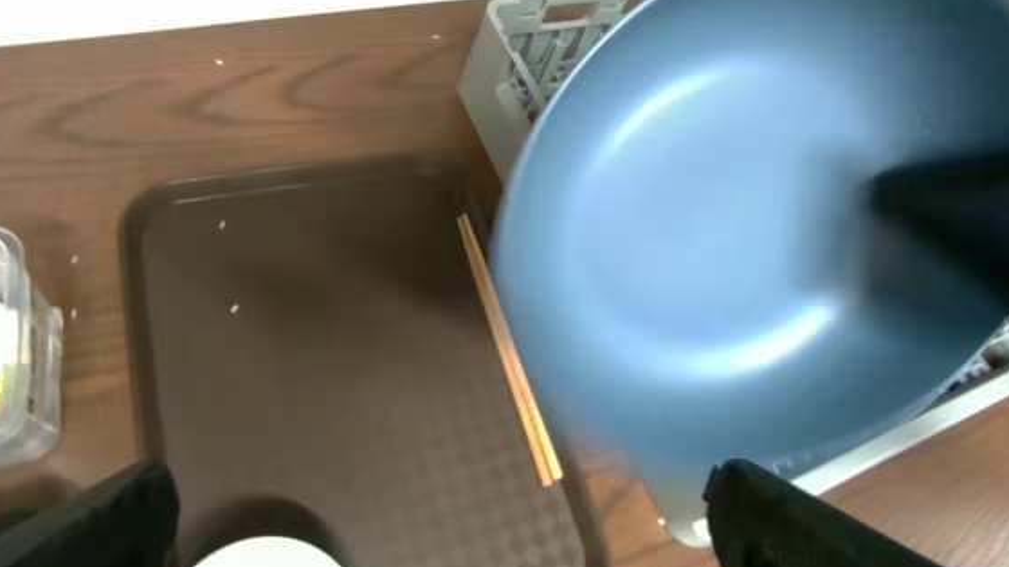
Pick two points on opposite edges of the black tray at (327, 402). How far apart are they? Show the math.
True size ≈ 27.4 cm
Edge pixels: (141, 417), (507, 380)
Apparent size = √((507 − 141)² + (417 − 380)²) = 368 px
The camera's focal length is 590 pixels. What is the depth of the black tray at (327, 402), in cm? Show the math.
Distance from the camera = focal length × true size / apparent size = 590 × 27.4 / 368 = 43.9 cm
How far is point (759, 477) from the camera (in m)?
0.09
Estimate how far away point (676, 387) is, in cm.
24.0
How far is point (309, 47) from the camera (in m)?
0.59
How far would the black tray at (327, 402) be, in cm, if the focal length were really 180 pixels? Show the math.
Distance from the camera = focal length × true size / apparent size = 180 × 27.4 / 368 = 13.4 cm
